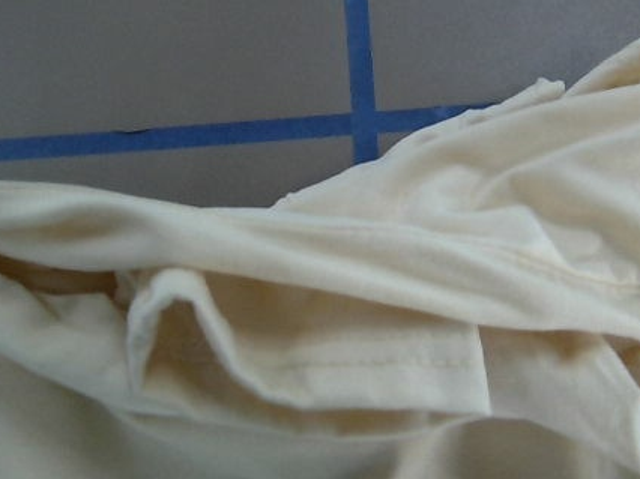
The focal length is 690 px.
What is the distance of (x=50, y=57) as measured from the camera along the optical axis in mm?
309

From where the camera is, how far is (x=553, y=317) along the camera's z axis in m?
0.18

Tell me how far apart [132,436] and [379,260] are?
0.11 meters

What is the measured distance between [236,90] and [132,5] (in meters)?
0.07

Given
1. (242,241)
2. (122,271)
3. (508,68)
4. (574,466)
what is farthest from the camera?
(508,68)

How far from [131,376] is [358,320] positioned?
64 mm

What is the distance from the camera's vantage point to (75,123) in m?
0.30

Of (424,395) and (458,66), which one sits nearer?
(424,395)

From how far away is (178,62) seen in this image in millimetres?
299

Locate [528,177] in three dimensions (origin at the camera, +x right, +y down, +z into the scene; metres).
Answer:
(0.067, -0.020, 0.219)

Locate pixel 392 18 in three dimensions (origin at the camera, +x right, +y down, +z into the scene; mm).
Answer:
(31, -94, 292)

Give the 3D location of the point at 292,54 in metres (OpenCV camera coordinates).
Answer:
(-0.012, -0.078, 0.293)

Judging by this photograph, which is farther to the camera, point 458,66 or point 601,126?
point 458,66

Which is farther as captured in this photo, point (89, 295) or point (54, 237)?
point (89, 295)

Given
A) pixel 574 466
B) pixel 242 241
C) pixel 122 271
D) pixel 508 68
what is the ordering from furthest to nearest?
pixel 508 68 → pixel 574 466 → pixel 122 271 → pixel 242 241

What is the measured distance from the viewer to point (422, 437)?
0.23 meters

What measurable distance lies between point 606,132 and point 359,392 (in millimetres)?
125

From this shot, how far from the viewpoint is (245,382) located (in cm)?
18.2

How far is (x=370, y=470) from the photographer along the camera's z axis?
0.22m

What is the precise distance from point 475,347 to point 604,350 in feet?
0.13

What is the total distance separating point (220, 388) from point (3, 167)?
155 mm

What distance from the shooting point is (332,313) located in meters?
0.19

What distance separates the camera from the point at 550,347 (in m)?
0.19
